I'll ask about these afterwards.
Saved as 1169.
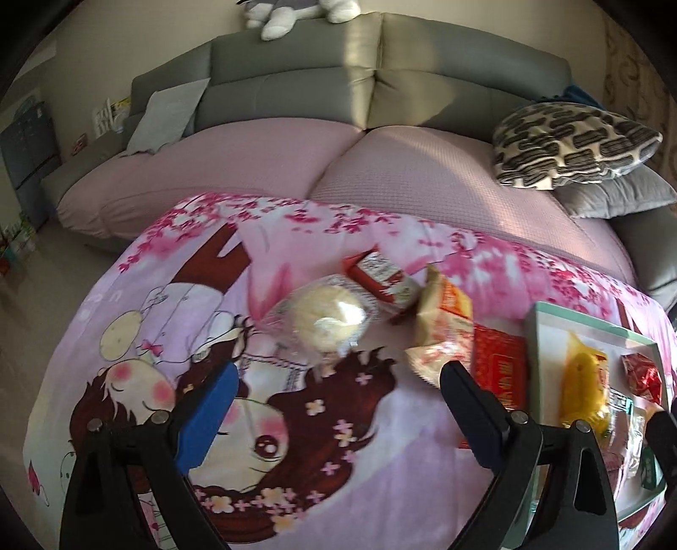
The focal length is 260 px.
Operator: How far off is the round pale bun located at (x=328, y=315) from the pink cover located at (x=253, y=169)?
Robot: About 17.4in
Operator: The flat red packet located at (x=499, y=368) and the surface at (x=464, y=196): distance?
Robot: About 11.5in
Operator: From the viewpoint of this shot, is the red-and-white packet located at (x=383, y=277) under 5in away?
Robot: No
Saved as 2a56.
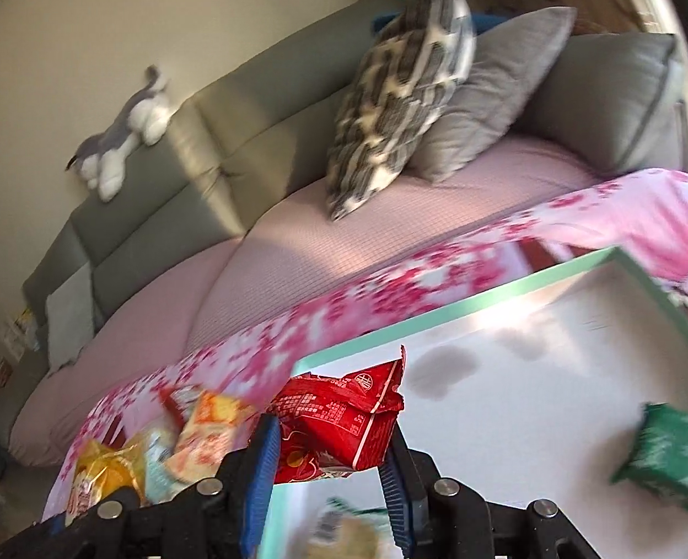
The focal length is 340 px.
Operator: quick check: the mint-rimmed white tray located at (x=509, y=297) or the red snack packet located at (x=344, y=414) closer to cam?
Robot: The red snack packet
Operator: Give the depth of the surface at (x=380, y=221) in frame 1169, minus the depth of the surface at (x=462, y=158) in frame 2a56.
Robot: -5.5in
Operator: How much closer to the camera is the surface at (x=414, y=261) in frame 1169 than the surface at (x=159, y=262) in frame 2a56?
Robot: 29.2in
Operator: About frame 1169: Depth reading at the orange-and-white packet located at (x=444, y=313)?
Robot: About 7.6in
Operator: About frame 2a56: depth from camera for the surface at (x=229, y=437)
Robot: About 10.1in
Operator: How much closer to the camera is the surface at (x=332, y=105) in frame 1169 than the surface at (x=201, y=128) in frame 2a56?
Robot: 11.6in
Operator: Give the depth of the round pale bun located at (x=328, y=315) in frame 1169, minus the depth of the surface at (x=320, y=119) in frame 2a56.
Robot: -26.3in
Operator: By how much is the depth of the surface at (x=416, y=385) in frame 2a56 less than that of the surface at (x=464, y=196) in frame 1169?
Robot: 5.0in
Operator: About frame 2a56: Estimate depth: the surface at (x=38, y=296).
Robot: About 51.0in
